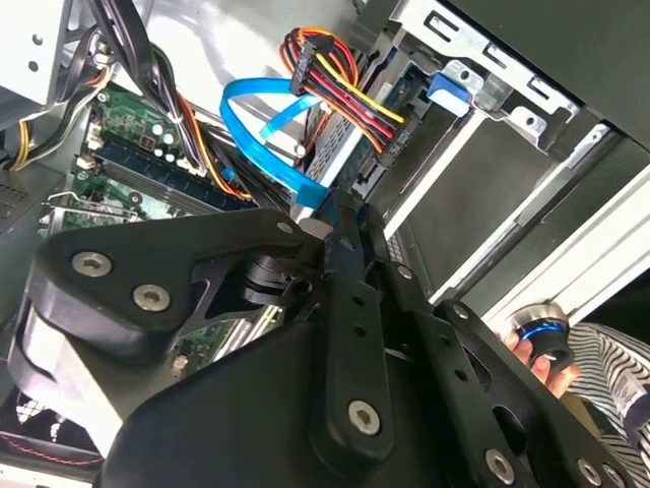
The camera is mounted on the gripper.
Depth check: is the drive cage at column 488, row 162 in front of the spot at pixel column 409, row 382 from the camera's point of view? No
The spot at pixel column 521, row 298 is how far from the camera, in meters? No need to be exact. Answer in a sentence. Relative to the camera, the spot at pixel column 521, row 298 sits at a depth of 0.44 m.
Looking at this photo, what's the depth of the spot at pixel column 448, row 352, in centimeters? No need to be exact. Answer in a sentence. Along the camera's viewing axis, the spot at pixel column 448, row 352 is 9 cm out.
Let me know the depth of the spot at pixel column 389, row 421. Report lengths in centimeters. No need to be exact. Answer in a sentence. The depth of the spot at pixel column 389, row 421 is 6 cm.
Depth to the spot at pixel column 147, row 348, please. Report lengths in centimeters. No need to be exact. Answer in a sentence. The camera is separated from the spot at pixel column 147, row 348 by 7 cm.
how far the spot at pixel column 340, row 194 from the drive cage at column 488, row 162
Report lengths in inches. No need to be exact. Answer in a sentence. A string stretched from the spot at pixel column 340, row 194 to the drive cage at column 488, row 162 would measure 5 in.
